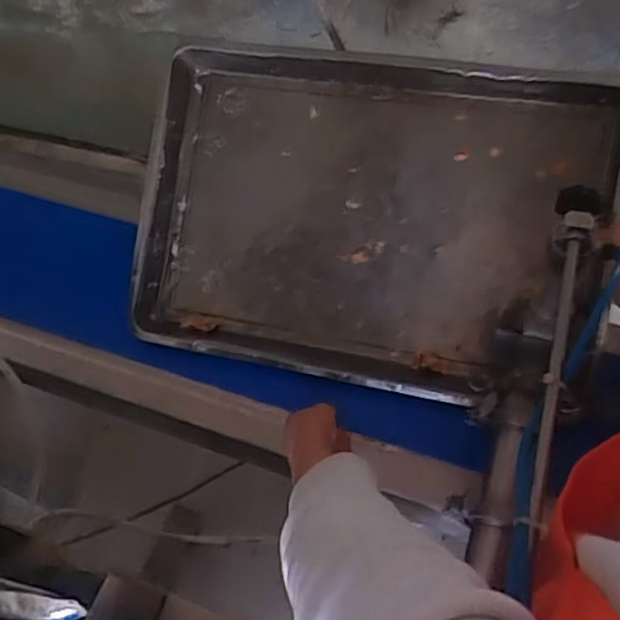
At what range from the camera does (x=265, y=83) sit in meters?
0.808

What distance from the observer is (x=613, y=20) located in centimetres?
82.8

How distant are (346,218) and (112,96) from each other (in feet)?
3.508

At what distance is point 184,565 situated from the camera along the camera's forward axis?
4.437 ft

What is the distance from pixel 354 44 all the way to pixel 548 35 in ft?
1.012

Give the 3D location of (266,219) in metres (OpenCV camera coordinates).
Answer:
(-0.058, -0.121, 0.829)

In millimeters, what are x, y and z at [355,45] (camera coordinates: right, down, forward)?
(75, -438, 1006)

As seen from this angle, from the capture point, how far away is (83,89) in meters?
1.599

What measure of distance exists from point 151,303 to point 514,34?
2.163 feet

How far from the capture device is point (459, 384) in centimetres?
74.5

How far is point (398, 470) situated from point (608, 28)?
66.6 cm

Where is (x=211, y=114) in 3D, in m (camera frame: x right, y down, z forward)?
(-0.132, -0.262, 0.829)

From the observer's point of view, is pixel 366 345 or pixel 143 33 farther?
pixel 143 33

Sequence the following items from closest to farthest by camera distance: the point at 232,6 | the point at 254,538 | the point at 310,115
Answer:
the point at 310,115, the point at 232,6, the point at 254,538

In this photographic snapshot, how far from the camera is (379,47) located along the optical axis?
1.000m

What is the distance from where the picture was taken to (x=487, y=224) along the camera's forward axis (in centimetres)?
74.7

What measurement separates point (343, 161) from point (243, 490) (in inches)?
34.33

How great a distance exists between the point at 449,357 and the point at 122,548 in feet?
1.893

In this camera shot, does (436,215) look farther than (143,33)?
No

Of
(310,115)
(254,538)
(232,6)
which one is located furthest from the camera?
(254,538)

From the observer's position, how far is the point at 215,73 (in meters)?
0.822

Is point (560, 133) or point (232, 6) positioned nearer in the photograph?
point (560, 133)

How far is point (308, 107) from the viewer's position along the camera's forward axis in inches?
31.15
